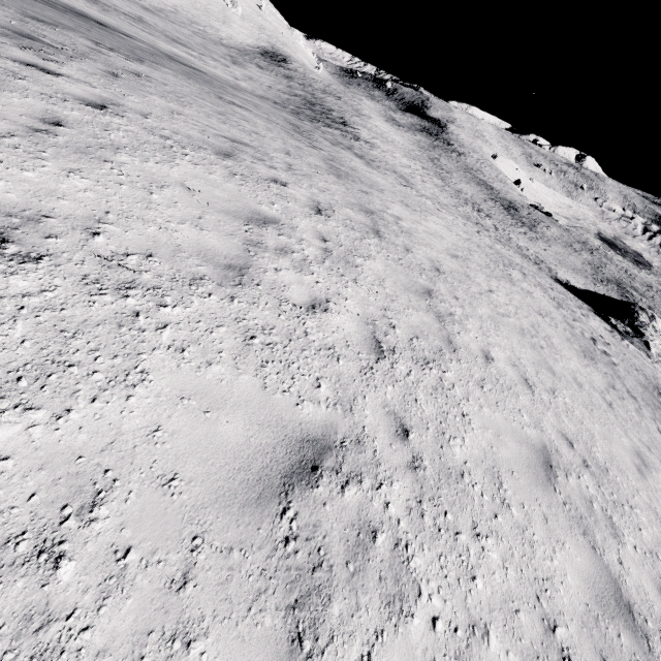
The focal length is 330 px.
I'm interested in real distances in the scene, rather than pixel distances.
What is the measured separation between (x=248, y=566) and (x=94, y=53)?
36.6 ft

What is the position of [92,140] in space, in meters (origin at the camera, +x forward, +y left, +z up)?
(4.49, 3.23, 2.57)

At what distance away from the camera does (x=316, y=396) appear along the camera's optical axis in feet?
11.5

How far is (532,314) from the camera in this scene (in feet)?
41.0

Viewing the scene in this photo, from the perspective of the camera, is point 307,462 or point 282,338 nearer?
point 307,462

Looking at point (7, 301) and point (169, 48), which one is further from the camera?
point (169, 48)

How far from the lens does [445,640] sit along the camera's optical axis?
243cm

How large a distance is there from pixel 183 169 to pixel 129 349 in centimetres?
380

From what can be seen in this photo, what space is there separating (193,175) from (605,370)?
1453 cm

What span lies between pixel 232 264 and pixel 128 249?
116 cm

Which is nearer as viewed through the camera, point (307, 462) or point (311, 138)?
point (307, 462)

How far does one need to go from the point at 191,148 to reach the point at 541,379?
29.0 feet

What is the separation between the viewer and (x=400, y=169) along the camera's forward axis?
3516 cm

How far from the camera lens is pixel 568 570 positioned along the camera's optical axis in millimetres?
3631

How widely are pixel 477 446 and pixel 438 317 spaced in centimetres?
320

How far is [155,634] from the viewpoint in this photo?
5.58 ft

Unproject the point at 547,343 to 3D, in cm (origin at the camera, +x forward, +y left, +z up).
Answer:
(1048, -689, -41)

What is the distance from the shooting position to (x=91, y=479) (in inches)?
78.7

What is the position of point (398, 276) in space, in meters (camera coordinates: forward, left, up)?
(7.51, -1.54, 1.23)

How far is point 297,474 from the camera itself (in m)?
2.74

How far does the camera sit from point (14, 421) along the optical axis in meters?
2.00

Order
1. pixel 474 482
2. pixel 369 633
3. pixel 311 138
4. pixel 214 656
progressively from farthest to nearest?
pixel 311 138, pixel 474 482, pixel 369 633, pixel 214 656

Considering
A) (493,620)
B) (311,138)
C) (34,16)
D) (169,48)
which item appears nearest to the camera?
(493,620)
